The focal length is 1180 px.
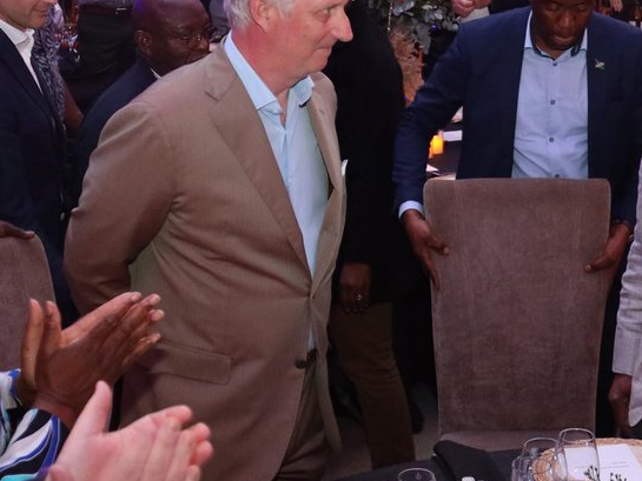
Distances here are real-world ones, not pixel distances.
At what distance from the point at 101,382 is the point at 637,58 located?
2494 millimetres

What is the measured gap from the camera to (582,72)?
3644mm

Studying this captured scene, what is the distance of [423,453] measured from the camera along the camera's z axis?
429 cm

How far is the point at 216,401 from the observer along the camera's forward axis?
8.95ft

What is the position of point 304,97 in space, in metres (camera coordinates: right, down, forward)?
(-0.04, -0.35, 2.88)

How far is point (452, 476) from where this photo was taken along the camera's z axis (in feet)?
7.70

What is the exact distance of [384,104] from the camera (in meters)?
3.91

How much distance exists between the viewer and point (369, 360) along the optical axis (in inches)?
143

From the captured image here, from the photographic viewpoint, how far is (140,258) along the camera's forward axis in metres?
2.77

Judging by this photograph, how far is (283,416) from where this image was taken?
2793mm

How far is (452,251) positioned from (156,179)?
39.5 inches

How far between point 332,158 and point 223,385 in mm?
606

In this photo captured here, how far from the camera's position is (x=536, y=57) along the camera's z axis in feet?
12.1

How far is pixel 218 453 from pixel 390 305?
1.09 meters

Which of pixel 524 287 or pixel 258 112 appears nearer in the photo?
pixel 258 112

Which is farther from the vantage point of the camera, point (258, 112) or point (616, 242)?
point (616, 242)

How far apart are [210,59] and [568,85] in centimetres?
138

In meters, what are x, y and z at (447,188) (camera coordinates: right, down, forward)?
(0.35, -0.14, 3.26)

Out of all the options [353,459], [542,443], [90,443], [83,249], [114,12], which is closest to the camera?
[90,443]

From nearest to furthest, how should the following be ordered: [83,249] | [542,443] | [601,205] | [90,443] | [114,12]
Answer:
[90,443]
[542,443]
[83,249]
[601,205]
[114,12]

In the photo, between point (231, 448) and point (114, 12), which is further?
point (114, 12)

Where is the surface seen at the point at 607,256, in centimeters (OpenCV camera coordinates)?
(79, 5, 323)

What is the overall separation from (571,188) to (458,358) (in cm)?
57
